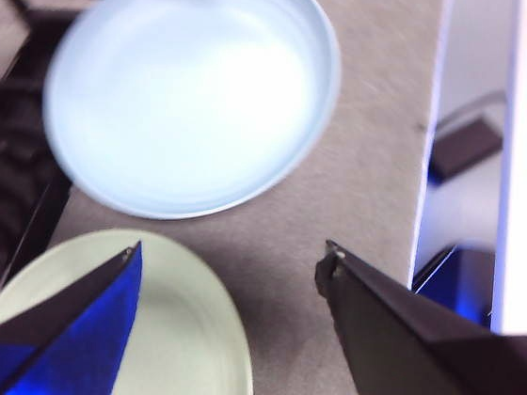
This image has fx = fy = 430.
Q: What's the left-right and up-down distance between where the gripper is pointing and the pale green plate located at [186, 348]?
1) right by 3 centimetres, up by 14 centimetres
2) left by 3 centimetres, up by 14 centimetres
3) right by 3 centimetres, down by 14 centimetres
4) left by 3 centimetres, down by 14 centimetres
A: 4)
Q: What depth does the camera see the pale green plate at?
1) 43 centimetres
2) 28 centimetres
A: 2)
